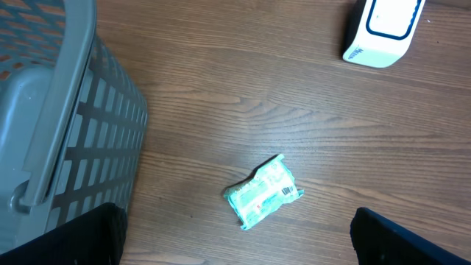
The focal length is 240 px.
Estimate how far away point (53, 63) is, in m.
0.37
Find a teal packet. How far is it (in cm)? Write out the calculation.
Pixel: (257, 196)
Opposite edges: (234, 210), (291, 174)
Size in pixels = sqrt((291 - 234)**2 + (210 - 174)**2) = 67 px
Real size ~ 11.0 cm
Distance = focal length * real size / size in pixels = 240 * 11.0 / 67 = 39.4 cm
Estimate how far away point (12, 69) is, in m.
0.37
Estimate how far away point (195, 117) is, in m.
0.42
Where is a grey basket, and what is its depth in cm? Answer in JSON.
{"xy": [74, 105], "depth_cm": 15.2}
